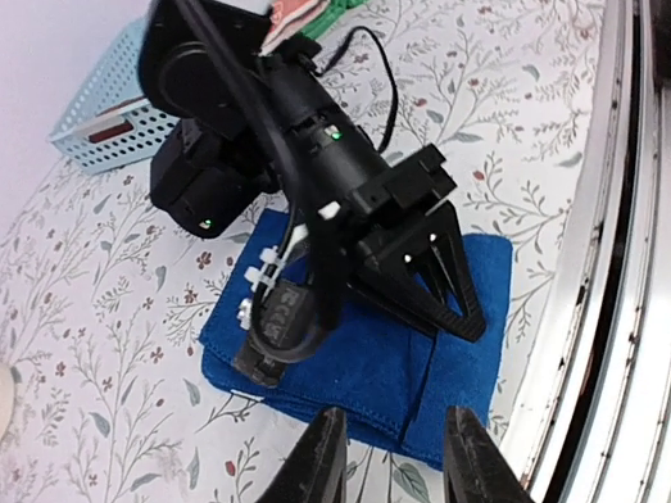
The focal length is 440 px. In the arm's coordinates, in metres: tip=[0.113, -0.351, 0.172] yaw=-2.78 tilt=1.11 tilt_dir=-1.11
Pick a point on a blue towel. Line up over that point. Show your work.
Blue towel: at (367, 370)
Spot straight below the gripper: (452, 464)
Offset right in the picture ≈ -0.049 m
Offset up in the picture ≈ 0.060 m
Picture right, in the arm's axes = (cos(yaw), sin(yaw)) = (cos(-2.78), sin(-2.78)) = (-0.935, -0.354)
Picture up, in the arm's axes = (-sin(yaw), cos(yaw)) = (0.354, -0.935)
Move = offset right × picture right + offset up × picture up = -0.049 × (-0.935, -0.354) + 0.060 × (0.354, -0.935) = (0.067, -0.039) m
Target = tip + move = (0.113, -0.351) + (0.067, -0.039) = (0.180, -0.390) m
Distance to move = √(0.067² + (-0.039)²) = 0.078 m
Lined up already (within 0.02 m)? 0.078 ≥ 0.02, so no
